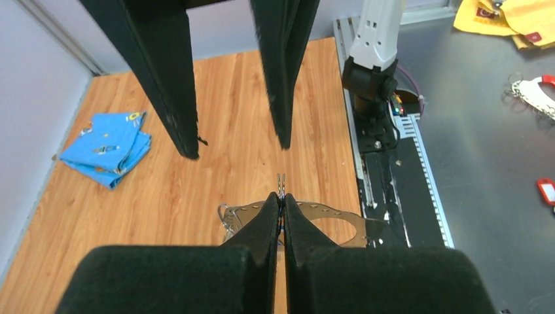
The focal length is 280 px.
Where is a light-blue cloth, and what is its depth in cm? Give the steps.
Pixel: (110, 146)
Opposite edges: (86, 174), (138, 112)
Size in the image = sqrt((138 - 86)^2 + (174 - 112)^2) = 81 px
Real size: about 18.8 cm
Distance from the camera = focal length * real size / size in the image = 280 * 18.8 / 81 = 65.0 cm
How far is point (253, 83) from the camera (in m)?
0.692
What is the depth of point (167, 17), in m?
0.110
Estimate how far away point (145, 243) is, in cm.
54.0
